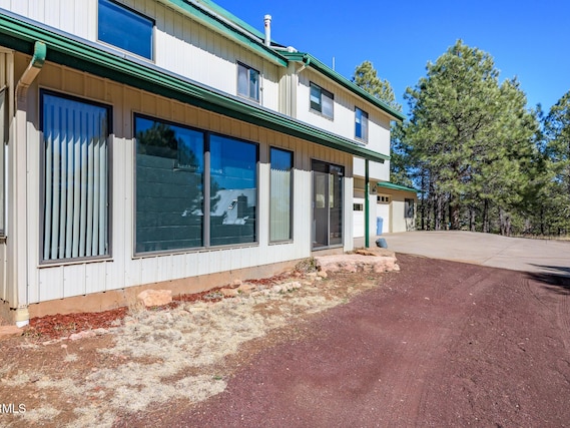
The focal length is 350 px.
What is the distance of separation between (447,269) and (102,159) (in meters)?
8.43

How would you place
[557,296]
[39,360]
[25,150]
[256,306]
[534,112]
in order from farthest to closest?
[534,112] → [557,296] → [256,306] → [25,150] → [39,360]

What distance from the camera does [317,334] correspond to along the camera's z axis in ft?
14.1

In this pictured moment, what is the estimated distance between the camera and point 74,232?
4.33 meters

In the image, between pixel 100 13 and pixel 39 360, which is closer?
pixel 39 360

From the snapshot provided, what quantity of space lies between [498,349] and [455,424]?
6.34 feet

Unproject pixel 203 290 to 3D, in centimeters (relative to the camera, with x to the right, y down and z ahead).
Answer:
(-138, 129, 589)

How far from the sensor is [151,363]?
324 cm

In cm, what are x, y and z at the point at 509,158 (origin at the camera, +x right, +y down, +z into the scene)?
(1506, -370, 2394)

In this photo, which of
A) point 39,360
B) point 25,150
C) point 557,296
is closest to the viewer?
point 39,360

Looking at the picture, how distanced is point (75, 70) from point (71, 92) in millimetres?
289

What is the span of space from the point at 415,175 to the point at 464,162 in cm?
504

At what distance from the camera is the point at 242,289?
612 cm

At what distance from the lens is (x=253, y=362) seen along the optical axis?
340 cm

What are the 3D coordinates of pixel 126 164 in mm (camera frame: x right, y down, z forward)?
(-2210, -684, 4806)

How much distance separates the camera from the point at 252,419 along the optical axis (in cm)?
249

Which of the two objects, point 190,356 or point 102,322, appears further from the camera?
point 102,322

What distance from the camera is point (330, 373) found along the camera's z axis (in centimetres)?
329

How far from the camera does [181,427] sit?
2.34 metres

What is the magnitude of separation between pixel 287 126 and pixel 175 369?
201 inches

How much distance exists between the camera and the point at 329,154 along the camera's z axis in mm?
9165

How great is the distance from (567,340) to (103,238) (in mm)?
6088

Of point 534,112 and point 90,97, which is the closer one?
point 90,97
